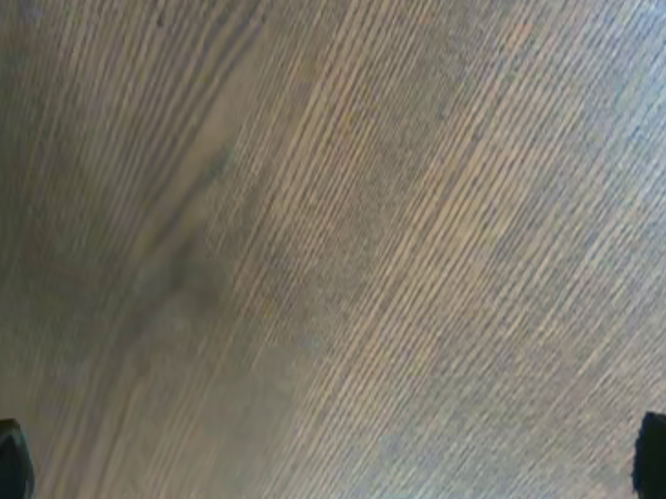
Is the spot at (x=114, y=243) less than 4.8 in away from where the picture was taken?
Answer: no
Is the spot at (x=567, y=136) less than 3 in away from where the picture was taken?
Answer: no
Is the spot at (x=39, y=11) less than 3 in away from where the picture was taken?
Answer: no
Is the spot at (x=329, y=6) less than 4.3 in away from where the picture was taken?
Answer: no
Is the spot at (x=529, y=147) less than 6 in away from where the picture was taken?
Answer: no
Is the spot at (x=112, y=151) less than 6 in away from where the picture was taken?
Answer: no
